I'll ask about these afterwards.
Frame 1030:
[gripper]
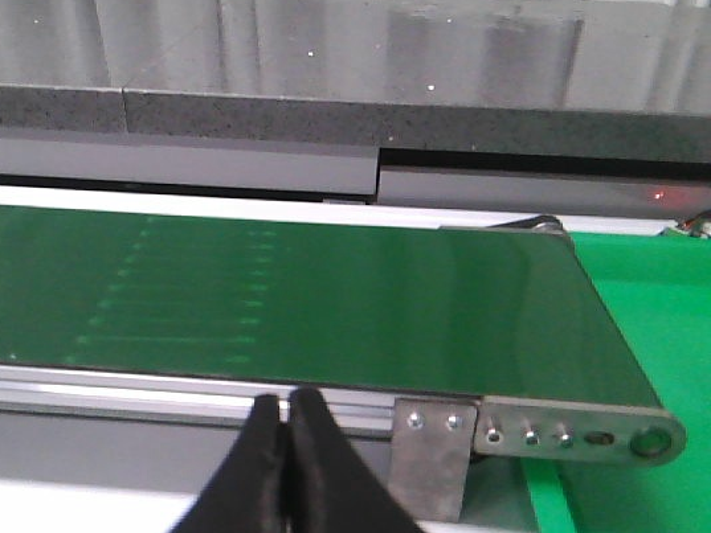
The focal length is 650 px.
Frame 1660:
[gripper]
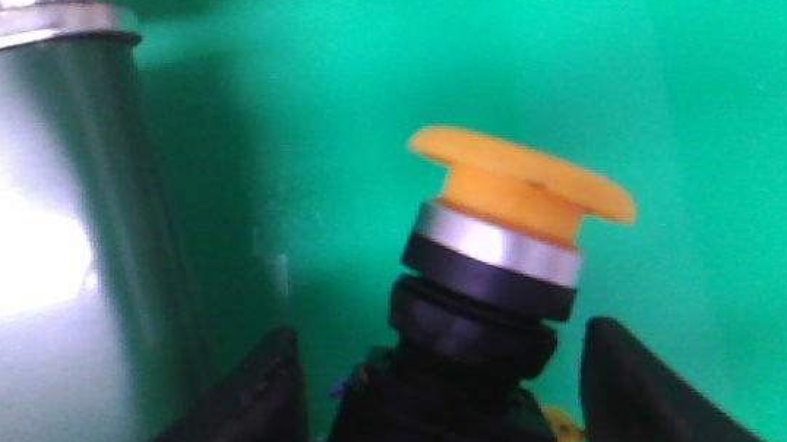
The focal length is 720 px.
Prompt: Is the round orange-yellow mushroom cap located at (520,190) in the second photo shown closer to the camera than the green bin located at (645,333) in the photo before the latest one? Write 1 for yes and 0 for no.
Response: 1

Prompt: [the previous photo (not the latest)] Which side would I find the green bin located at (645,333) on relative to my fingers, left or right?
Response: Right

